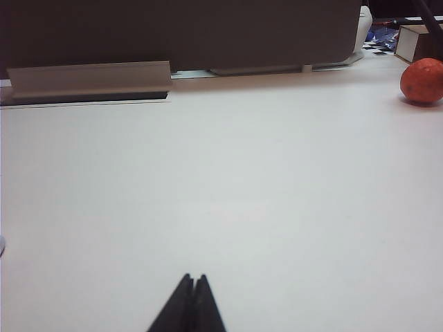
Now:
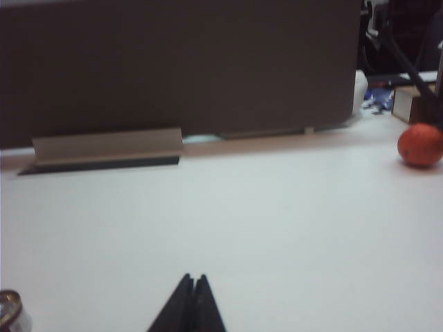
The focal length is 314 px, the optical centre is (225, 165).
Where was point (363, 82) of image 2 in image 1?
[369, 18]
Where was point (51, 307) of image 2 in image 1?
[31, 233]
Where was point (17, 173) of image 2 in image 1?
out of view
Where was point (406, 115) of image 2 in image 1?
[410, 55]
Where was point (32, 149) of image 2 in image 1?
[9, 80]
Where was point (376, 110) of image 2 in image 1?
[378, 50]
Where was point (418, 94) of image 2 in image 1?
[426, 32]
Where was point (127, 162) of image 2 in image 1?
[112, 96]
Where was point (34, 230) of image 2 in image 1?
[12, 160]
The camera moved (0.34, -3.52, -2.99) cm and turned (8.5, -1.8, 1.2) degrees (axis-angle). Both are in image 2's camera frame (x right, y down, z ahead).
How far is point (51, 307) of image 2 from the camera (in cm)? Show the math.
In image 1: (31, 233)
Lens distortion: small
With the camera's turn undone = (31, 233) rotated by (-8.5, 1.8, -1.2) degrees = (38, 286)
Disparity in y = 286 - 307 = -21 px
Pixels from centre = 286 - 165 = 121 px
Depth = (focal length · move down - pixels from centre · move ahead) / disparity = (314 · (-3.52) - 121 · (-2.99)) / (-21) = (-1105.28 - (-361.79)) / (-21) = -743.49 / (-21) = 35.4 cm
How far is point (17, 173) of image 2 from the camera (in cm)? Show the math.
In image 1: out of view, so can't triangulate
Depth ≈ 73.5 cm
